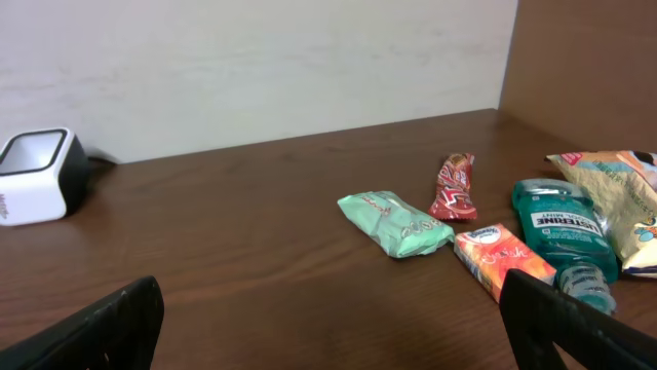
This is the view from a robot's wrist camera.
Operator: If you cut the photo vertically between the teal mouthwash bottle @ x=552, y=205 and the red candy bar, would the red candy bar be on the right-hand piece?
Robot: no
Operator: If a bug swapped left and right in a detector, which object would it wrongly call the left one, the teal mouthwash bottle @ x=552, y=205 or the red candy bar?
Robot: the teal mouthwash bottle
